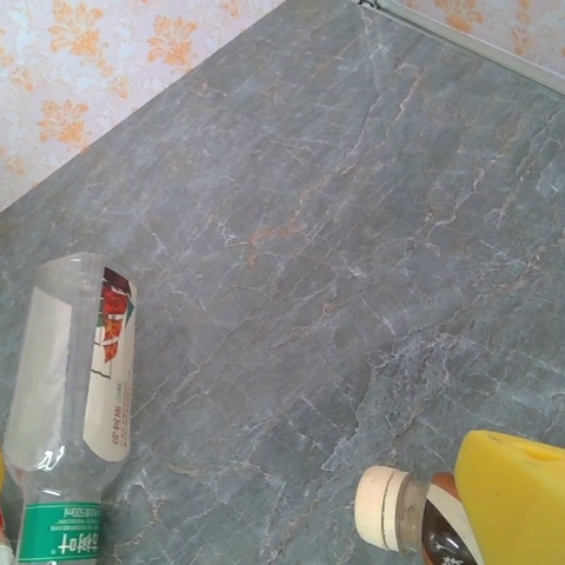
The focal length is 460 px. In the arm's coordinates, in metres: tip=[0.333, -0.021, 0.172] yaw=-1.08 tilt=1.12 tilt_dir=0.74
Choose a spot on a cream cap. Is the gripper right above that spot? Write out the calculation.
Cream cap: pixel (385, 509)
Spot straight below the gripper: (369, 524)
Offset right in the picture: about 0.008 m
Offset up in the picture: about 0.005 m
Picture right, in the arm's axes = (cos(yaw), sin(yaw)) = (cos(-1.08), sin(-1.08)) = (0.471, -0.882)
Picture up, in the arm's axes = (-sin(yaw), cos(yaw)) = (0.882, 0.471)
Move = offset right * picture right + offset up * picture up = 0.008 * (0.471, -0.882) + 0.005 * (0.882, 0.471) = (0.008, -0.005) m
Goal = tip + move = (0.333, -0.021) + (0.008, -0.005) = (0.341, -0.026) m
Length of the move = sqrt(0.008^2 + (-0.005)^2) = 0.009 m
Lined up (within 0.02 m)? 0.009 < 0.02, so yes
